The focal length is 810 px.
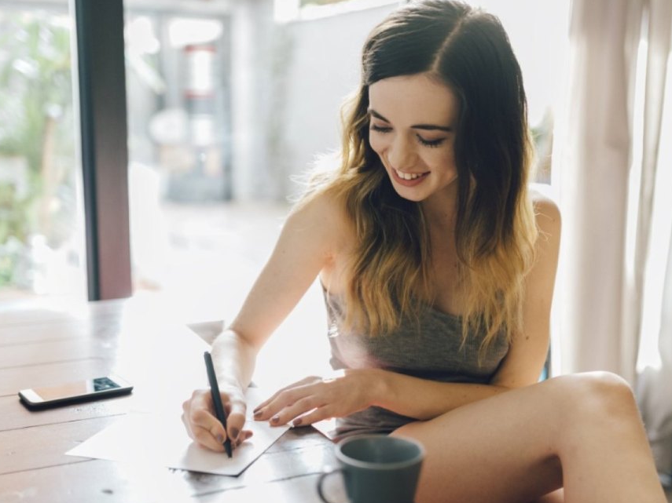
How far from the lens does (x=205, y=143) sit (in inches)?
96.5

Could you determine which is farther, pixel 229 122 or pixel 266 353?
pixel 229 122

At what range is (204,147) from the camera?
2.46m

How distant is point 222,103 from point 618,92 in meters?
1.19

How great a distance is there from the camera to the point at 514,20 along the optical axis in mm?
2581

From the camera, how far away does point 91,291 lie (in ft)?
7.56

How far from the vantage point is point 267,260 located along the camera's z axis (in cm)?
143

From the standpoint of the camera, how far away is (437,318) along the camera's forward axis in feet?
4.42

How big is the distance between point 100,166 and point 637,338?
172cm

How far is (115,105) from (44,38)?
260 mm

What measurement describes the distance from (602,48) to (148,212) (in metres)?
1.43

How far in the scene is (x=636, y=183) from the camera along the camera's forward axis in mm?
2507

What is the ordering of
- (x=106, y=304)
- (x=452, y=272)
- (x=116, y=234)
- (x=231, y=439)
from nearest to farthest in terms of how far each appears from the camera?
1. (x=231, y=439)
2. (x=452, y=272)
3. (x=106, y=304)
4. (x=116, y=234)

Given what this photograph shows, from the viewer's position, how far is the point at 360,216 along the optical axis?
4.53 feet

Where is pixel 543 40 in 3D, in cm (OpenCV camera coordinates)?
(67, -68, 258)

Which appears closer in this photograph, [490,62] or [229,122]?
[490,62]

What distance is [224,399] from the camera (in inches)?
41.2

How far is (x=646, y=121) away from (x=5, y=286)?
6.43ft

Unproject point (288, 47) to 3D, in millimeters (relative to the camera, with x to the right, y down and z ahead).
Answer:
(-146, -632, 2503)

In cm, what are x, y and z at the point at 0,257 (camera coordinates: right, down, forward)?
(-94, 2, 229)

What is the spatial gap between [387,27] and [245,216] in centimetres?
139

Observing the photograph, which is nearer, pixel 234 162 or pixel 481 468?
pixel 481 468

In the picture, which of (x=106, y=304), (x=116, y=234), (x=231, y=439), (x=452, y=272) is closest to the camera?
(x=231, y=439)
